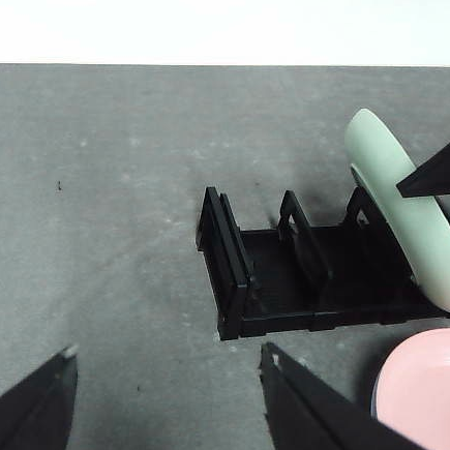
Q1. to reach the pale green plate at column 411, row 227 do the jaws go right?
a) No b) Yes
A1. b

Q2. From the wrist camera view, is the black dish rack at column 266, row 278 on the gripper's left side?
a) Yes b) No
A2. b

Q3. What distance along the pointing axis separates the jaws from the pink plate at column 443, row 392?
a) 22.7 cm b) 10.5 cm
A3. a

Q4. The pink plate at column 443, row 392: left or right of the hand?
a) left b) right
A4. b

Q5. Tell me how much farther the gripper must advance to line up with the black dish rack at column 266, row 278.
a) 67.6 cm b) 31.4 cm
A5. b

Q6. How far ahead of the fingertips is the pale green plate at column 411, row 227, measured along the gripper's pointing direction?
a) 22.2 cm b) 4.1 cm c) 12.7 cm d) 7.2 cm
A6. a

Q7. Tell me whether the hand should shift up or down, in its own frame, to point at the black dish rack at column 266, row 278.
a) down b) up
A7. a

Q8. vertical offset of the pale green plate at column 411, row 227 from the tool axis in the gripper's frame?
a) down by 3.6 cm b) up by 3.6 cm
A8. a

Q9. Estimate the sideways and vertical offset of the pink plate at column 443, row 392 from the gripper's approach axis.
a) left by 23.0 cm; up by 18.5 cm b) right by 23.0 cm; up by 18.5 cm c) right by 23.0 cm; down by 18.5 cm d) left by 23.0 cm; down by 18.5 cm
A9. c

